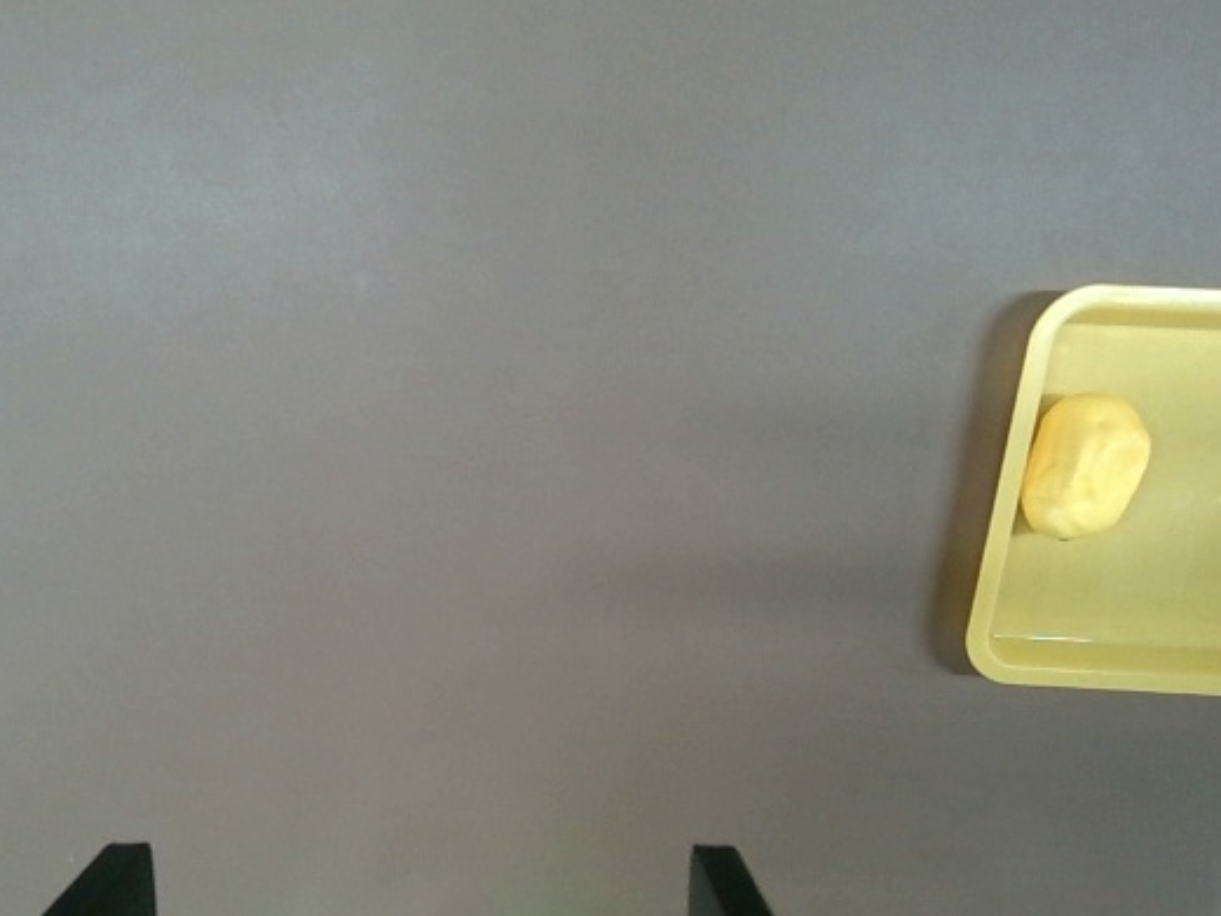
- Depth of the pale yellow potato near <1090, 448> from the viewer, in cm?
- About 54.2 cm
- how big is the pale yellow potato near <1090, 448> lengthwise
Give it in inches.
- About 3.5 in
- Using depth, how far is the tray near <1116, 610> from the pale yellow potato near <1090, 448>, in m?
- About 0.141 m
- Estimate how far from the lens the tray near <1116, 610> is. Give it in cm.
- About 61.4 cm
